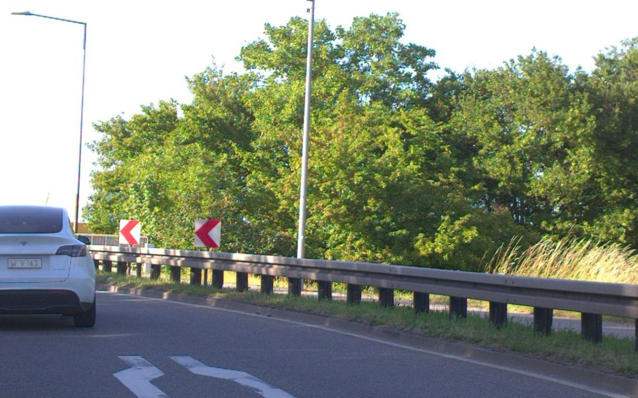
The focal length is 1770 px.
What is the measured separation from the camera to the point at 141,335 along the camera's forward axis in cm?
2234

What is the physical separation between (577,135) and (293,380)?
1671 inches

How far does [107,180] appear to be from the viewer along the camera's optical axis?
62844 millimetres

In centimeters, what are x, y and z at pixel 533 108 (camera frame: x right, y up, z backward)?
(701, 295, -5786)

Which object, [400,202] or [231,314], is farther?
[400,202]

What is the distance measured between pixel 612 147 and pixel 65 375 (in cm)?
4278

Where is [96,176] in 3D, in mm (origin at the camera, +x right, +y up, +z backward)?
(-7863, 794, -62387)

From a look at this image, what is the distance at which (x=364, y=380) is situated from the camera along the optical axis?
16.3m

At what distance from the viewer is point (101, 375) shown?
1657 centimetres

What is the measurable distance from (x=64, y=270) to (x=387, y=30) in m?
41.8

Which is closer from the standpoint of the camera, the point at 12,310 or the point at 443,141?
the point at 12,310

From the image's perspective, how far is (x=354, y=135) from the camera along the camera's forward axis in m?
49.9

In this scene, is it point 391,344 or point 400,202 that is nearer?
point 391,344

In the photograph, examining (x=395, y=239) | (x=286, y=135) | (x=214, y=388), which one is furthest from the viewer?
(x=286, y=135)

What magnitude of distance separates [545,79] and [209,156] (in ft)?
47.3

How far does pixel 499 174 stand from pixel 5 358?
40.2m

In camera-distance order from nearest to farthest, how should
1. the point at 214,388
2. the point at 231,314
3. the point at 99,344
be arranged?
the point at 214,388 < the point at 99,344 < the point at 231,314

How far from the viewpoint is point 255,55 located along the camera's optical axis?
64460 millimetres

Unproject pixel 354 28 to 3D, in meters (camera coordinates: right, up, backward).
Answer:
(1.25, 5.94, -62.25)

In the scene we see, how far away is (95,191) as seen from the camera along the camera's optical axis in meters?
62.3

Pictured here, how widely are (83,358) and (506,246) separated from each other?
106 ft

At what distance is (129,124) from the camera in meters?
62.4

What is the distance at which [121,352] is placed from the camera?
19.5 metres
